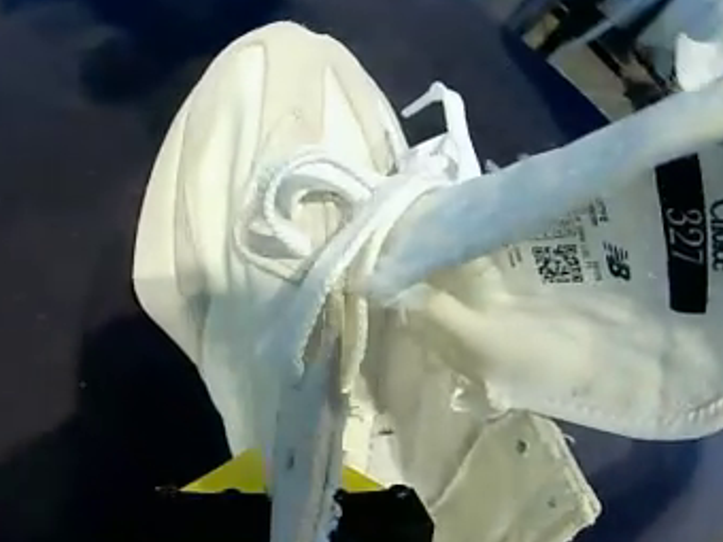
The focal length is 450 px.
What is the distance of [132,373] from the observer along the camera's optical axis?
0.21 meters

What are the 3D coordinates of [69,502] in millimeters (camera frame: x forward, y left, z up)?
(176, 148, -124)

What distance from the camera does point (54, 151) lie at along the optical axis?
223mm

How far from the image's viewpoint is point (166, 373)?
0.709ft

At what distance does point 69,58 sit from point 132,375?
227 millimetres

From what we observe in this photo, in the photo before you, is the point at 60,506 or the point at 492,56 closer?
the point at 60,506

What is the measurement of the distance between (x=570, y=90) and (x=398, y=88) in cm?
23.0

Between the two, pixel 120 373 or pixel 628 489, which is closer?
pixel 120 373

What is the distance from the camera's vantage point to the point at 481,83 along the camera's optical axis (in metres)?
0.37

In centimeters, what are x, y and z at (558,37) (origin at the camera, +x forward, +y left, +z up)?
(116.7, -63.9, 71.0)

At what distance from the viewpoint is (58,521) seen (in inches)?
6.68

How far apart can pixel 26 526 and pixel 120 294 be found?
5.72 inches

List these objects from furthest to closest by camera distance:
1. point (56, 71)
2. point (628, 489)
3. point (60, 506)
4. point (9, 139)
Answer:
point (628, 489)
point (56, 71)
point (9, 139)
point (60, 506)

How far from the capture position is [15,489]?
165 millimetres

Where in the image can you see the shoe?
(251, 222)

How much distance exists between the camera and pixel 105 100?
24.4 cm

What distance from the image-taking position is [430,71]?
1.142ft
